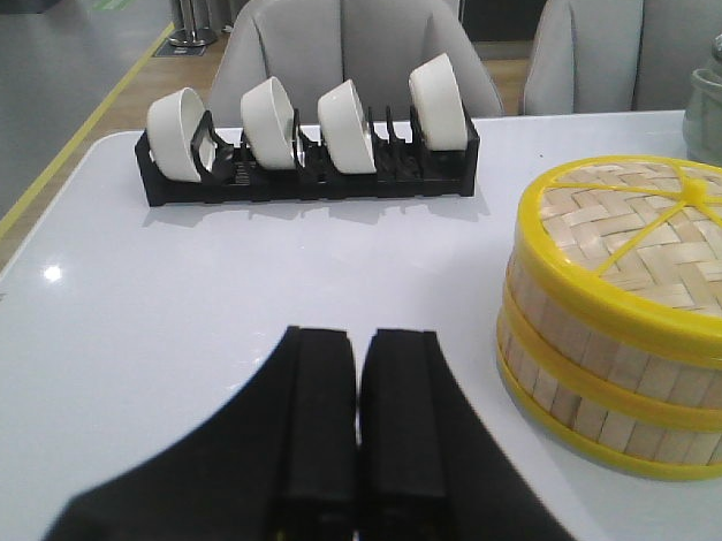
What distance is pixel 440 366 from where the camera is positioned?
10.5 cm

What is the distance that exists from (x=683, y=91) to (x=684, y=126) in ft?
1.087

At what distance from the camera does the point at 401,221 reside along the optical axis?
0.663m

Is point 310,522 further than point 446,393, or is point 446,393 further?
point 446,393

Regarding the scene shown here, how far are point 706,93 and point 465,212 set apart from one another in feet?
1.079

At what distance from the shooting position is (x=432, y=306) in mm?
547

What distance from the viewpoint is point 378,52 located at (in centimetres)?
96.3

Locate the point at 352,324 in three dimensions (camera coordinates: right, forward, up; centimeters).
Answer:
(-0.8, 53.0, -5.0)

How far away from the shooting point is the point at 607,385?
375mm

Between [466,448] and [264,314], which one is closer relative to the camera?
[466,448]

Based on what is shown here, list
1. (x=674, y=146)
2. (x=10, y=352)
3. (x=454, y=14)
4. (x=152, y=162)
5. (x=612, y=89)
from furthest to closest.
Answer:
(x=612, y=89) > (x=454, y=14) > (x=674, y=146) > (x=152, y=162) > (x=10, y=352)

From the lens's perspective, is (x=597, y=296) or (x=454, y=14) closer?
(x=597, y=296)

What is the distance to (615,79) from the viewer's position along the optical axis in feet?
3.322

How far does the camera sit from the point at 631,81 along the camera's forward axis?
3.359 feet

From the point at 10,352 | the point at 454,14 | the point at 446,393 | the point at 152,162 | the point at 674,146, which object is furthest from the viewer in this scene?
the point at 454,14

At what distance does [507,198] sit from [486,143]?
149 millimetres

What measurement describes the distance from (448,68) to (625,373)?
41.3 centimetres

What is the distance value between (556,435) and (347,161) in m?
0.384

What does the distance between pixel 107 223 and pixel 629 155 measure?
0.560 meters

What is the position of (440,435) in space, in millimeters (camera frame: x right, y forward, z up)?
(12, 87, -25)

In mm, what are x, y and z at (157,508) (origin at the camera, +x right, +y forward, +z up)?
(-24, 68, -28)

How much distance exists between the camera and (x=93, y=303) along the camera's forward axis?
1.828 ft

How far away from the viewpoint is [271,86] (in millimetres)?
664
